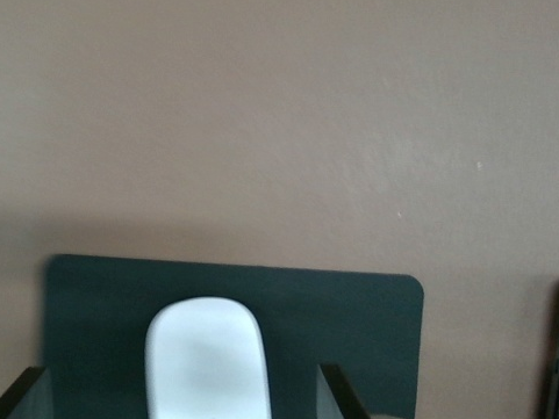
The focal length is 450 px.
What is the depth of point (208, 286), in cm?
23.1
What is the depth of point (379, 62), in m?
0.227
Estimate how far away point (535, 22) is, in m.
0.224
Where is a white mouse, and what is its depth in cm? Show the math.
Location: (209, 385)
Endpoints: (147, 393), (268, 384)
Apparent size = √((268 - 147)² + (393 - 384)²) = 121 px
Real size ≈ 6.0 cm
Distance from the camera = focal length × real size / apparent size = 450 × 6.0 / 121 = 22.3 cm
